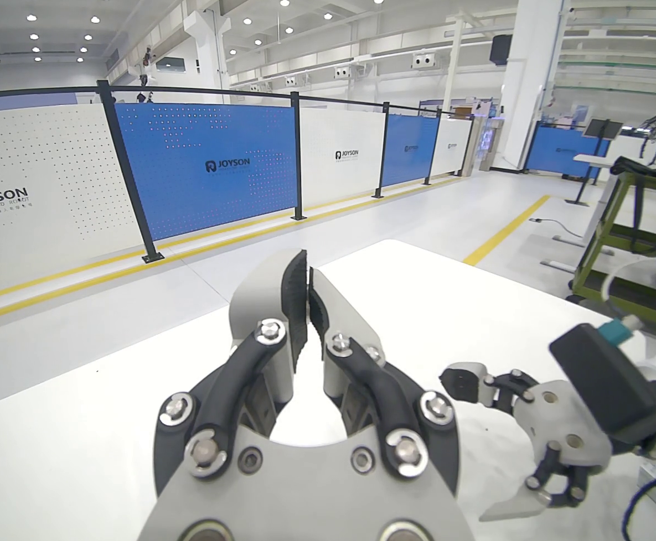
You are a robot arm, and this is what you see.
**The point at (590,450) is how far from the camera?
(a) 0.41 m
(b) 0.89 m
(c) 0.19 m
(d) 0.09 m**
c

**Give me the depth of the point at (440,214).
(a) 3.08 m
(b) 1.05 m
(c) 1.80 m**
a

**How far back from the lens is the point at (429,129)?
(a) 3.93 m
(b) 7.97 m
(c) 5.60 m
(d) 2.76 m**
a

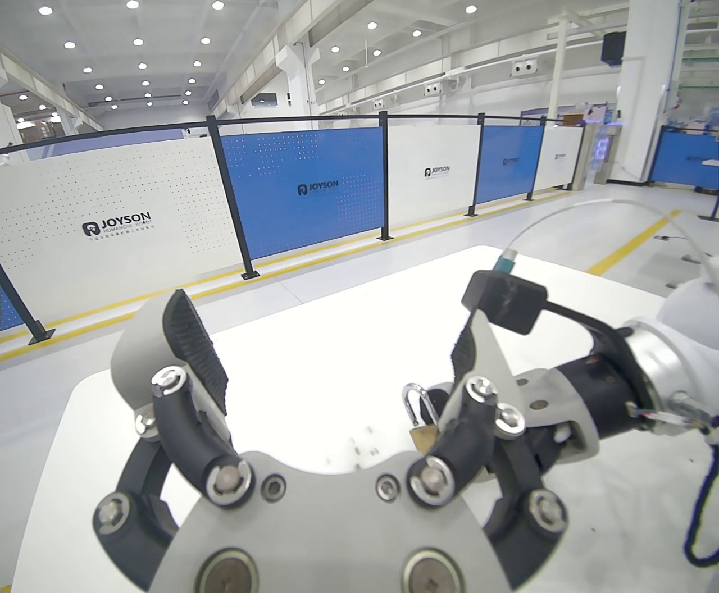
**The point at (274,283) is how far from the camera?
(a) 4.38 m
(b) 2.16 m**
b

**Give me the depth of the point at (431,223).
(a) 3.18 m
(b) 1.16 m
(c) 1.92 m
(d) 5.26 m**
a

**How far back from the lens is the point at (490,56)?
(a) 4.98 m
(b) 7.69 m**
a

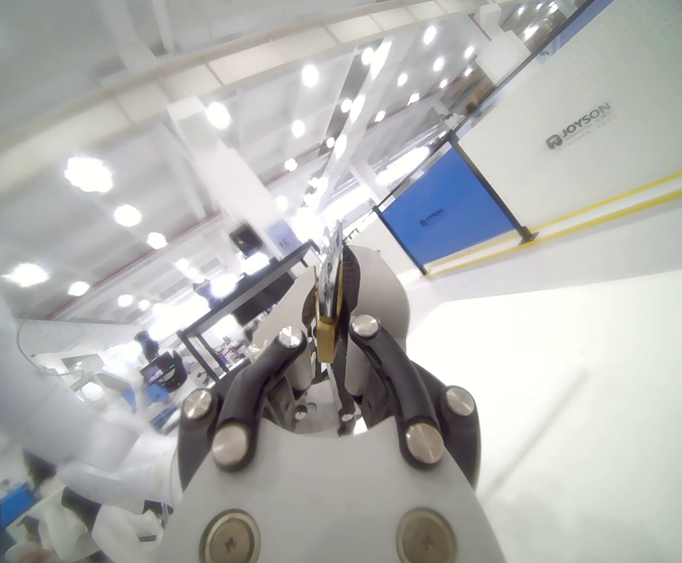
**The point at (431,359) is how far from the camera?
(a) 0.53 m
(b) 0.27 m**
a

**Give me the depth of the point at (469,165).
(a) 3.18 m
(b) 1.57 m
(c) 1.11 m
(d) 2.24 m**
d

**How far back from the lens is the point at (90,290)?
(a) 3.05 m
(b) 4.72 m
(c) 11.26 m
(d) 7.29 m**
b

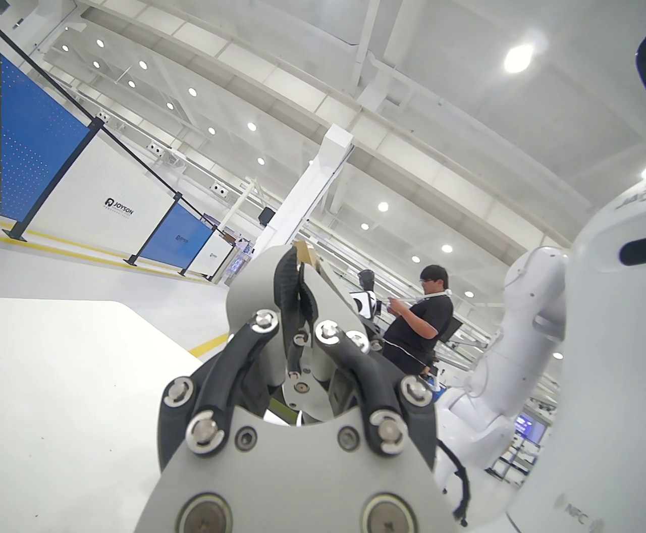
**The point at (90,137) is how far from the camera?
(a) 1.21 m
(b) 1.93 m
(c) 3.10 m
(d) 4.97 m**
b

**Give me the depth of the point at (70,498).
(a) 0.72 m
(b) 0.38 m
(c) 0.10 m
(d) 0.20 m**
d

**How far back from the lens is the point at (510,258)?
(a) 3.27 m
(b) 5.20 m**
b

